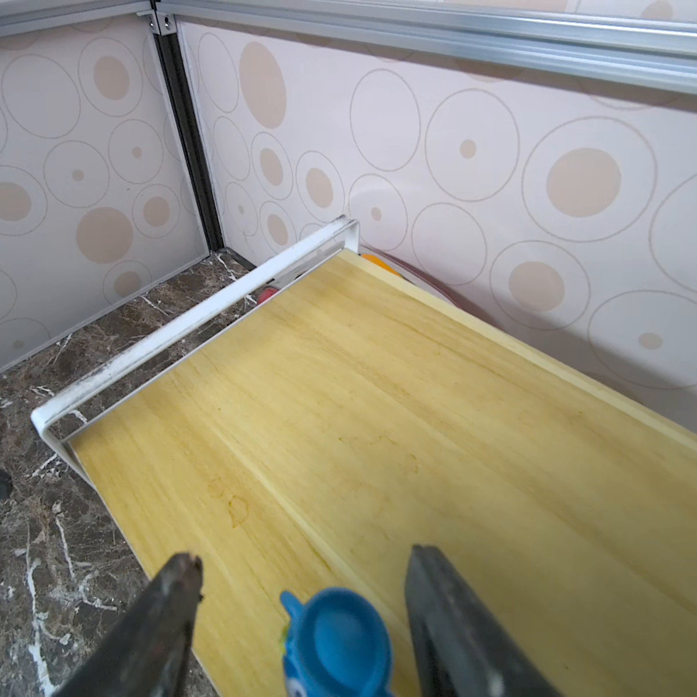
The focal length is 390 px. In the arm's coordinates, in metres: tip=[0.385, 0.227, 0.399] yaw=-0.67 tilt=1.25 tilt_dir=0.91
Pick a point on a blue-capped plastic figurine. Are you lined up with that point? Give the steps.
Blue-capped plastic figurine: at (337, 642)
Going straight down, the gripper lands at: (307, 577)
Offset right in the image ≈ 0.007 m
Offset up in the image ≈ -0.014 m
Image right, in the arm's axes = (cos(yaw), sin(yaw)) = (cos(-0.67), sin(-0.67)) = (0.784, -0.621)
Image up, in the arm's axes = (-sin(yaw), cos(yaw)) = (0.621, 0.784)
Move = offset right * image right + offset up * image up = 0.007 * (0.784, -0.621) + (-0.014) * (0.621, 0.784) = (-0.003, -0.015) m
New position = tip + move = (0.385, 0.227) + (-0.003, -0.015) = (0.382, 0.212) m
Length of the move = sqrt((-0.003)^2 + (-0.015)^2) = 0.015 m
Lined up (within 0.02 m)? 0.015 < 0.02, so yes
